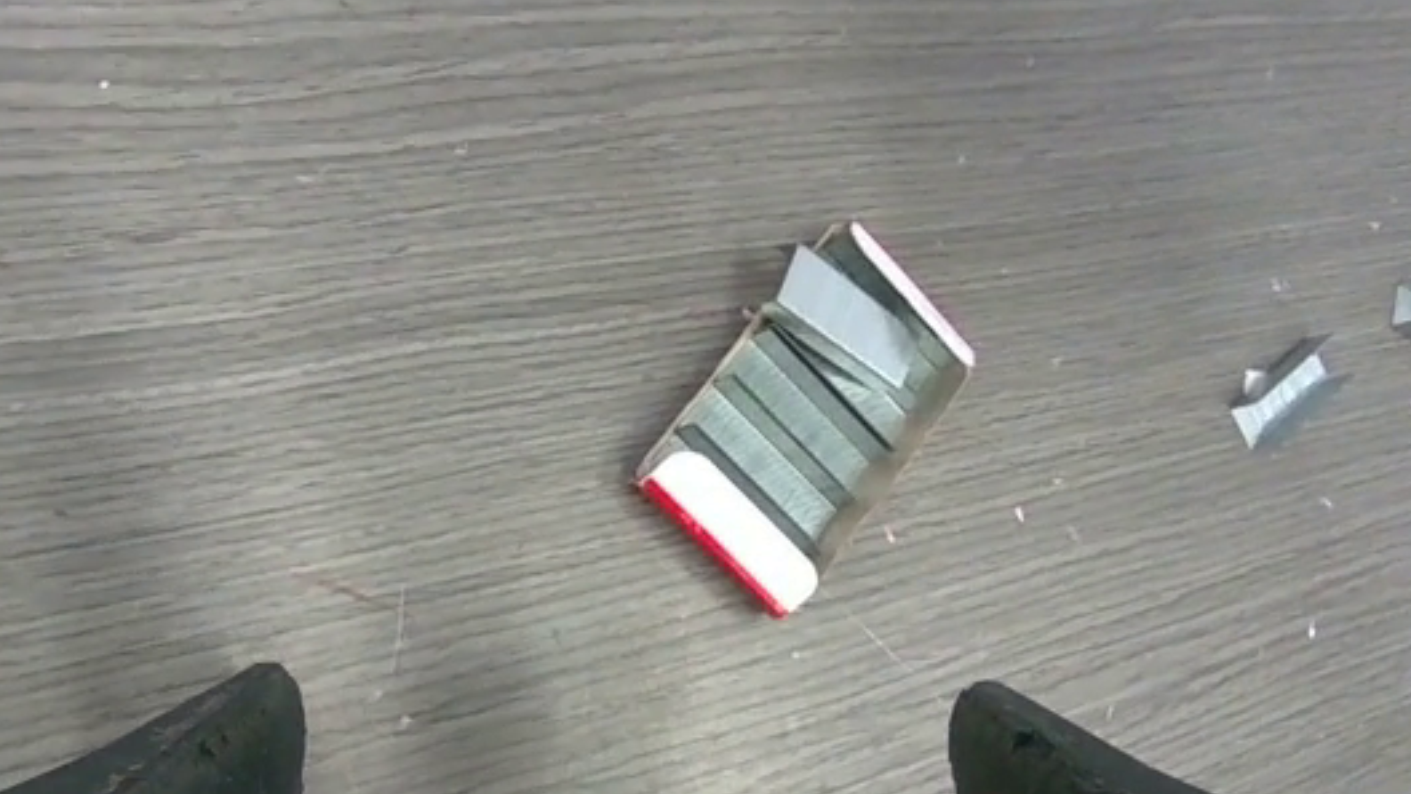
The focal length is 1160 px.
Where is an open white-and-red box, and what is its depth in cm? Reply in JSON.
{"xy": [808, 421], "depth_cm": 22.1}
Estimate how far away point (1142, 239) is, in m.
0.270
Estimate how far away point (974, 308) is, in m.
0.249
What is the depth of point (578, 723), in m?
0.207
